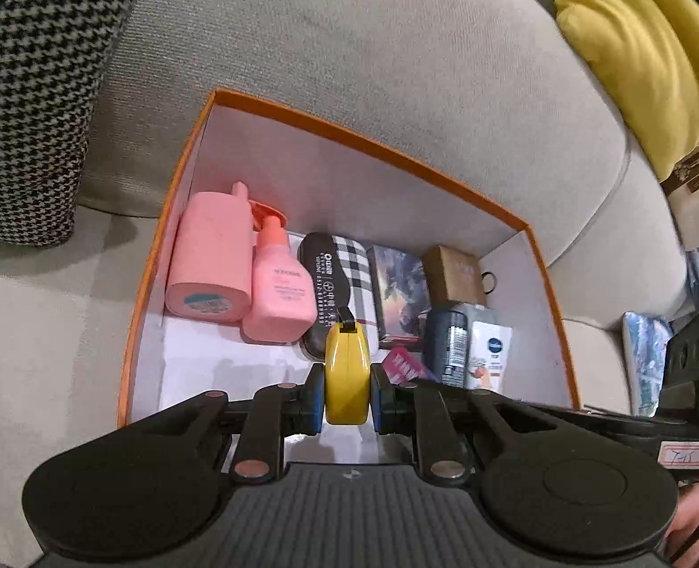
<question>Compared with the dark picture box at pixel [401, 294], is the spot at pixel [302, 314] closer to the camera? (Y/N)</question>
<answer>Y</answer>
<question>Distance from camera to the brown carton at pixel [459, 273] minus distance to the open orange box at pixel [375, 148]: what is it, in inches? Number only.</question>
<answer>3.6</answer>
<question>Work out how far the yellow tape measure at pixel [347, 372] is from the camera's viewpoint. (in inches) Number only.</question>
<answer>5.1</answer>
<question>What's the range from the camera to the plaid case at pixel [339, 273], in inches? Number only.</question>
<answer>9.9</answer>
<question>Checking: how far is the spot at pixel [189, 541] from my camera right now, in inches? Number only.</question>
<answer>1.5</answer>
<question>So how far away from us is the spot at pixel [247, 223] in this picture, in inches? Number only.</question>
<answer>8.0</answer>
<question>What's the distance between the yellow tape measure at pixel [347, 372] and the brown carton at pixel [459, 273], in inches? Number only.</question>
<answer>7.7</answer>
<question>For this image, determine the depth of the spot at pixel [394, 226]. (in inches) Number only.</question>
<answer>10.7</answer>
